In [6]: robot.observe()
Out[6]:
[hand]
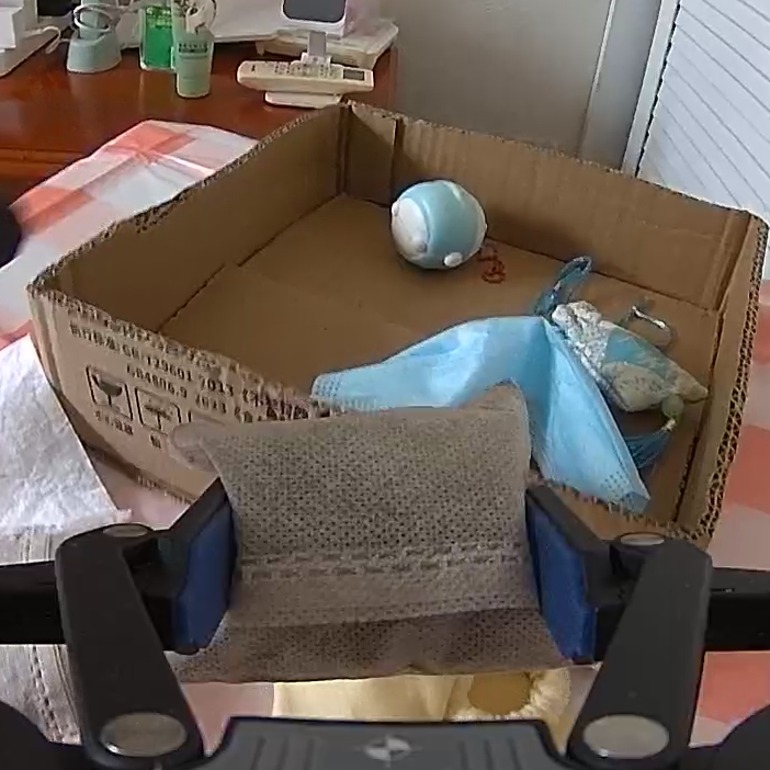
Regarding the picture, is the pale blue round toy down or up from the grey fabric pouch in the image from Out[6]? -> up
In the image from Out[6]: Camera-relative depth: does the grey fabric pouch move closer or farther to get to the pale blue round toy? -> farther
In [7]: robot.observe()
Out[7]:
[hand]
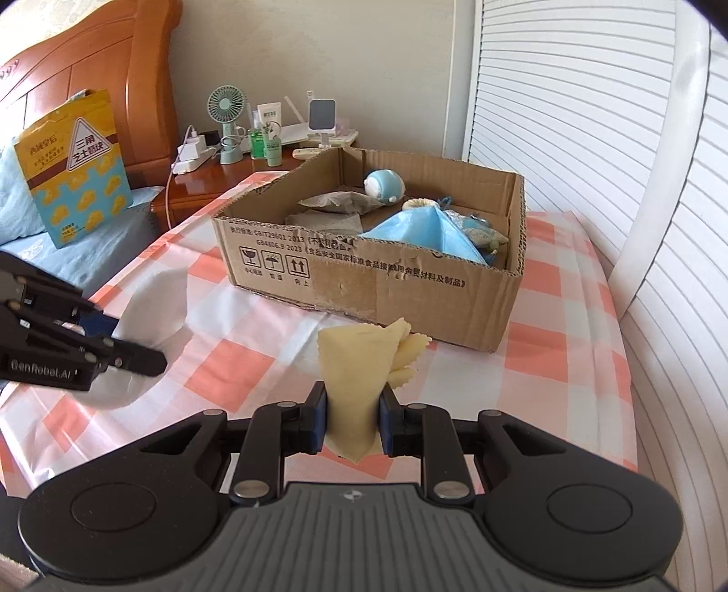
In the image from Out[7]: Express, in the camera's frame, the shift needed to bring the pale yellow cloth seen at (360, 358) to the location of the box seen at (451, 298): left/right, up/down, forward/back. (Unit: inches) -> right 2.5 inches; up 1.1 inches; forward 3.2 inches
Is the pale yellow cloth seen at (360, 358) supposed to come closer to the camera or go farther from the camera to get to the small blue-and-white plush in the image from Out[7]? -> farther
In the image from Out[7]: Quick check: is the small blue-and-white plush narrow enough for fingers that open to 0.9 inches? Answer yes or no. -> no
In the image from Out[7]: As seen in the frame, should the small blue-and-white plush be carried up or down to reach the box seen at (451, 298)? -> down
